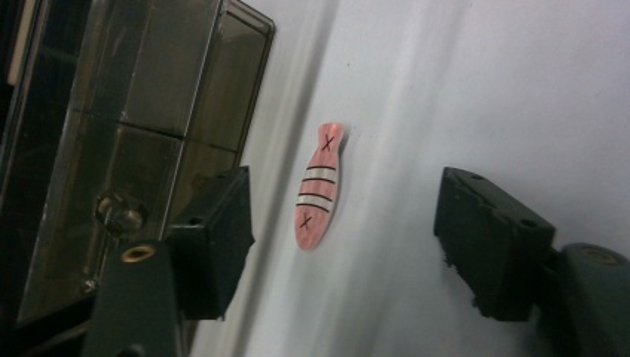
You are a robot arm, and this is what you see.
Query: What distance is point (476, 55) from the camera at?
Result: roughly 10.7 centimetres
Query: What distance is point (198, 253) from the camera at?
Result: roughly 7.2 centimetres
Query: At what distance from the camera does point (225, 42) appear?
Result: roughly 17.5 centimetres
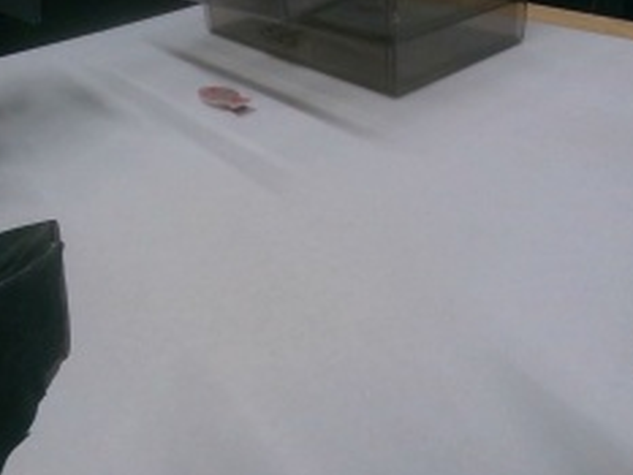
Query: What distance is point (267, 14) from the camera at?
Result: roughly 30.4 centimetres
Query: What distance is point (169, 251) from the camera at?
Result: roughly 25.9 centimetres
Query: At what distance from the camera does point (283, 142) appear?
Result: roughly 33.4 centimetres
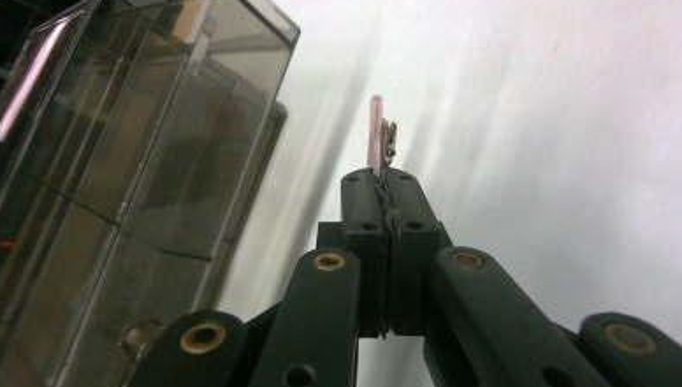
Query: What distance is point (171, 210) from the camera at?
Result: roughly 10.2 centimetres
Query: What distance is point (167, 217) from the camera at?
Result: roughly 10.2 centimetres
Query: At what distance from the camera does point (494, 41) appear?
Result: roughly 15.8 centimetres
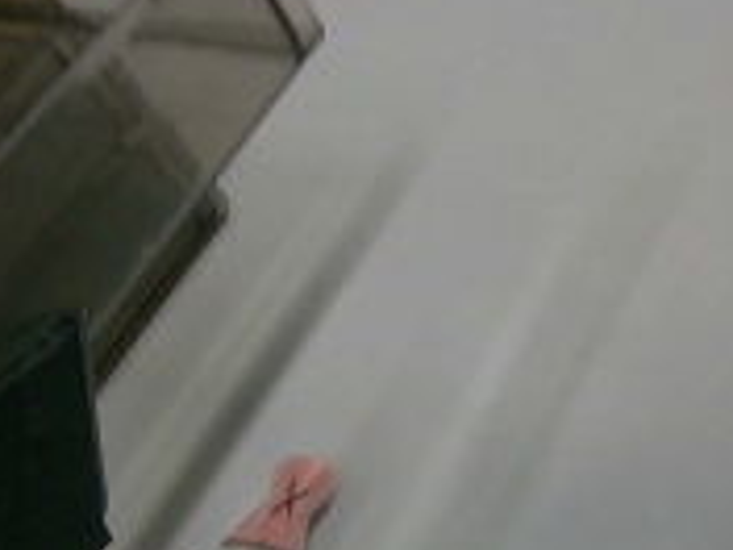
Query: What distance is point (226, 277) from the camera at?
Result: roughly 24.1 centimetres
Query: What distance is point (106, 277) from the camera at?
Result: roughly 13.9 centimetres
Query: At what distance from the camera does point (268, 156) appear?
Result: roughly 26.6 centimetres
